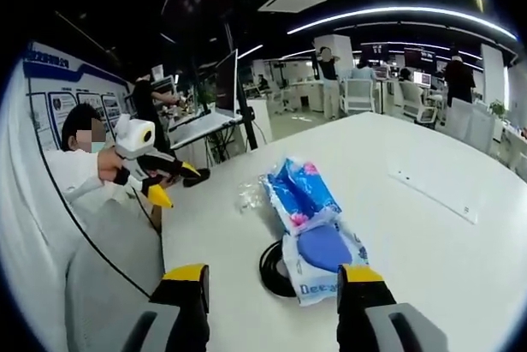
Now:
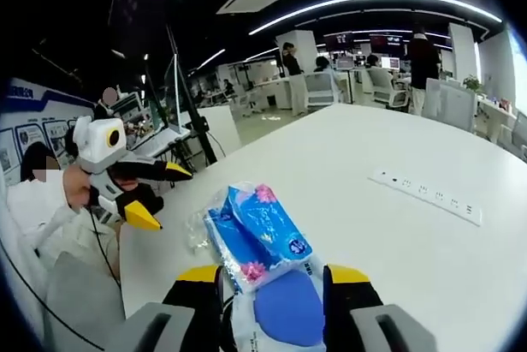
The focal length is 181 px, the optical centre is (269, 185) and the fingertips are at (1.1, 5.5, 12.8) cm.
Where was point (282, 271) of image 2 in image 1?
[319, 223]
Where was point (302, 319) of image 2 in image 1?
[333, 256]
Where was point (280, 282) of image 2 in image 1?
[316, 231]
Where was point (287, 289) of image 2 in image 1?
[321, 237]
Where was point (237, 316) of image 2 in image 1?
[286, 247]
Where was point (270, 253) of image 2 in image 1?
[312, 208]
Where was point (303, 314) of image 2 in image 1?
[333, 254]
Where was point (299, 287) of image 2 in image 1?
[330, 237]
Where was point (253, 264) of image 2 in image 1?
[299, 215]
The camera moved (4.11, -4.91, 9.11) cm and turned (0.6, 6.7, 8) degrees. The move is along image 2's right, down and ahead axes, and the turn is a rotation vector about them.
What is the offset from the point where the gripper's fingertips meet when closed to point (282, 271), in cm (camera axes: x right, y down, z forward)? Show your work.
Match in image 1: (319, 223)
Lens distortion: too large to triangulate
Depth ≈ 19.8 cm
Right of the camera ≈ 1.6 cm
Down from the camera ≈ 10.3 cm
From the fingertips = (right, down, depth) - fingertips = (1.6, 10.3, 19.8) - (1.1, 5.5, 12.8) = (0.5, 4.8, 7.0) cm
Between the fingers? no
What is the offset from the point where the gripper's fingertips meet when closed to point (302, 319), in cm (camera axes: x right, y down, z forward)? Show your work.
Match in image 1: (333, 256)
Lens distortion: too large to triangulate
Depth ≈ 14.4 cm
Right of the camera ≈ 3.3 cm
Down from the camera ≈ 13.5 cm
From the fingertips = (right, down, depth) - fingertips = (3.3, 13.5, 14.4) - (1.1, 5.5, 12.8) = (2.2, 8.0, 1.6) cm
Between the fingers? no
